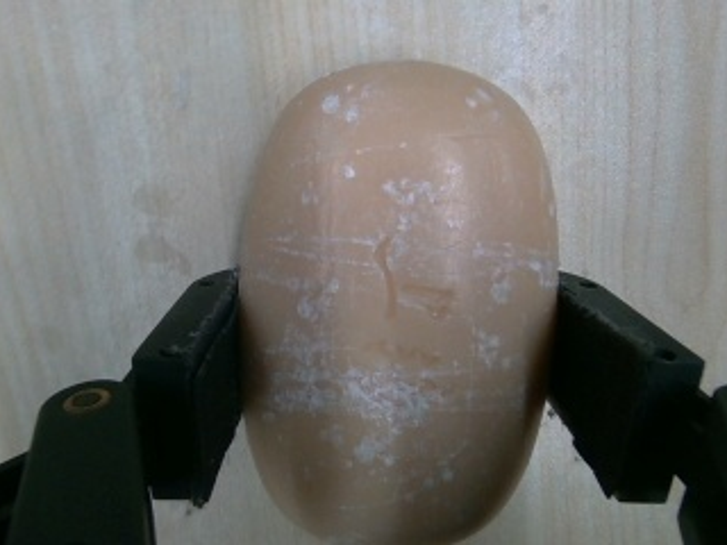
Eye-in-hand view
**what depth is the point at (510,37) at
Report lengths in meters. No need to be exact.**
0.10 m.

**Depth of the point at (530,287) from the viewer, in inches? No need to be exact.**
3 in.

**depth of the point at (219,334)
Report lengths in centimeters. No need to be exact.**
8 cm.

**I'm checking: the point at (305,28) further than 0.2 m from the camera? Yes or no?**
No.

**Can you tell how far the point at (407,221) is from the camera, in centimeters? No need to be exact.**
7 cm.

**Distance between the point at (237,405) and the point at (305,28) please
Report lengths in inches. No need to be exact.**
3 in.

